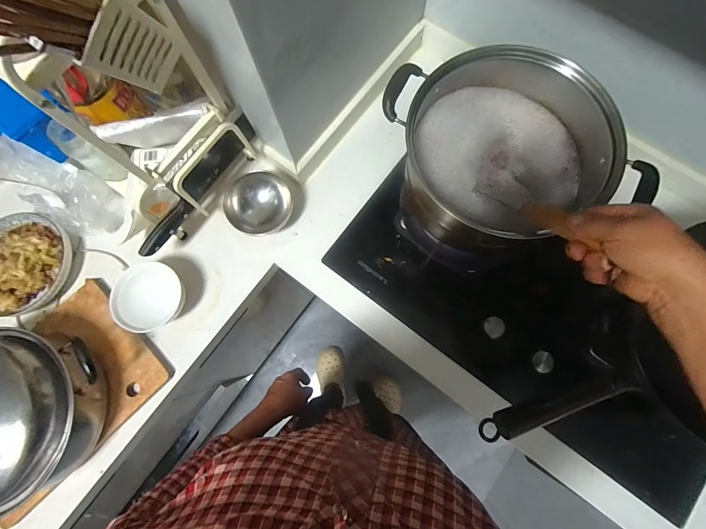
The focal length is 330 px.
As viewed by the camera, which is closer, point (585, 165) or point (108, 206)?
point (585, 165)

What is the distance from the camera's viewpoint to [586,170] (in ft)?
1.527

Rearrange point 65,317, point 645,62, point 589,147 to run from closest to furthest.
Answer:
point 589,147 < point 645,62 < point 65,317

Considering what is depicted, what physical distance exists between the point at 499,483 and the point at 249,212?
3.958 ft

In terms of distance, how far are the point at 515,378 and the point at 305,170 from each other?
54.3 centimetres

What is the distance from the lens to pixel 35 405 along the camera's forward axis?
461 mm

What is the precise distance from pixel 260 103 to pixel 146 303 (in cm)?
41.2

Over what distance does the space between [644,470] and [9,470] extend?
36.33 inches

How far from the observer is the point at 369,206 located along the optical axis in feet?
2.099

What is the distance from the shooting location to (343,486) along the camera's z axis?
253mm

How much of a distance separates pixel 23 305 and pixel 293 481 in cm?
68.9

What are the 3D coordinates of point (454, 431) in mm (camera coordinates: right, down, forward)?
(376, 617, 1216)

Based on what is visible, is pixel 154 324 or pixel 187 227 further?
pixel 187 227

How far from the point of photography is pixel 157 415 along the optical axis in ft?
2.003

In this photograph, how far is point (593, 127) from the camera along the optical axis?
0.450m

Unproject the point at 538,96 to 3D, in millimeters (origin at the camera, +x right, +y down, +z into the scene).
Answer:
(278, -253, 495)

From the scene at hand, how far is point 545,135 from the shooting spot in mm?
500

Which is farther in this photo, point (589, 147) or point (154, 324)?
point (154, 324)

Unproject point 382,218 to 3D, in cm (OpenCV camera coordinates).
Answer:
(5.6, -8.7, 62.8)

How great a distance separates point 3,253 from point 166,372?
40.4 centimetres

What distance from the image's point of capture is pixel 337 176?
682 mm

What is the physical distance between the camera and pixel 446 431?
1223 millimetres

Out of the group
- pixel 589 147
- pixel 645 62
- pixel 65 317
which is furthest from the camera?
pixel 65 317
